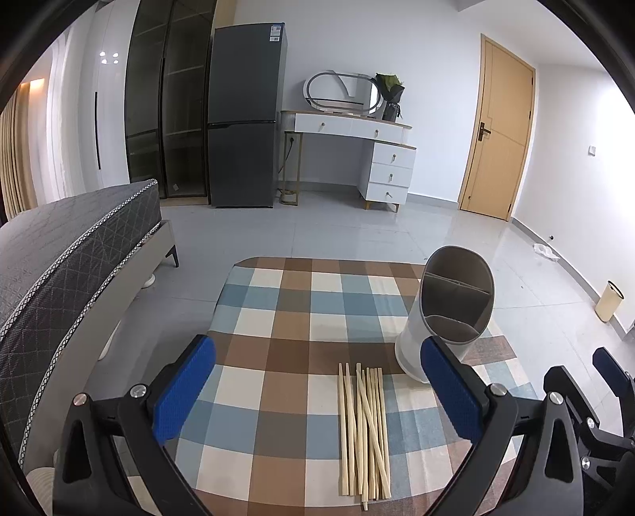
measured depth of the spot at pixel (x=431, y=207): 2.19 m.
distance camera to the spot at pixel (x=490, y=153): 1.93 m.
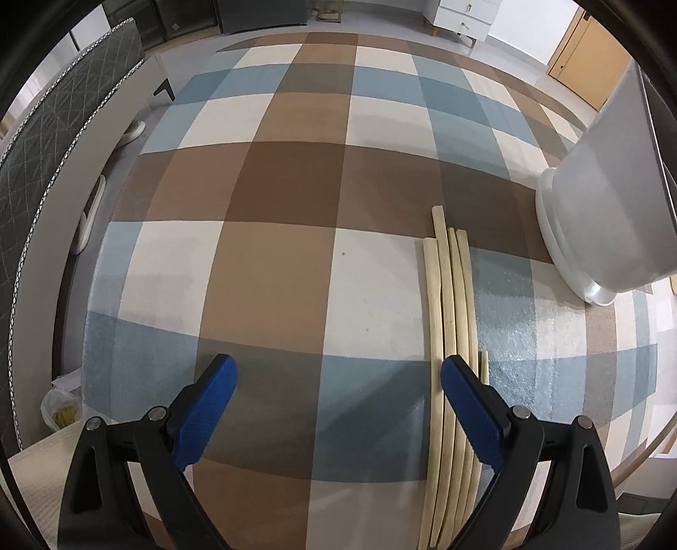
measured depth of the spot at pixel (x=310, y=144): 0.15 m.
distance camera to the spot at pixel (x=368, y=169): 0.14 m.
